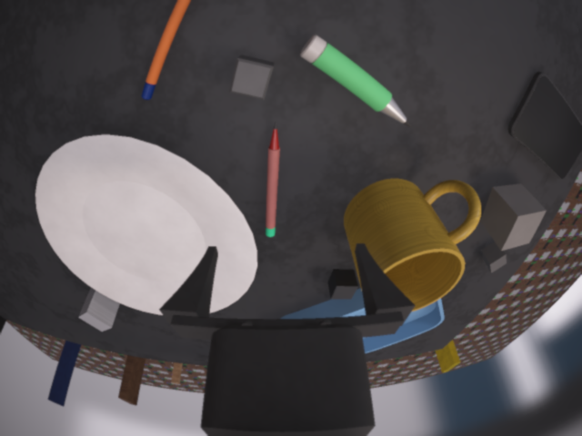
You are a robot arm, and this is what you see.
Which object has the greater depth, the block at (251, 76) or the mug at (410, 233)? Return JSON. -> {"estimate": "mug"}
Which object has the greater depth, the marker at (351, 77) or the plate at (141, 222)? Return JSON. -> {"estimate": "plate"}
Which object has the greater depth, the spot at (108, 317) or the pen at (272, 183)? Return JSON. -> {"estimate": "spot at (108, 317)"}
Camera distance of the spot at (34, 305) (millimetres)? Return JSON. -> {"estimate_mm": 364}
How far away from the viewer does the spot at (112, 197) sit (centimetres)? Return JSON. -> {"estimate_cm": 21}
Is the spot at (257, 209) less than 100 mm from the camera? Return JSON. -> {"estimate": false}
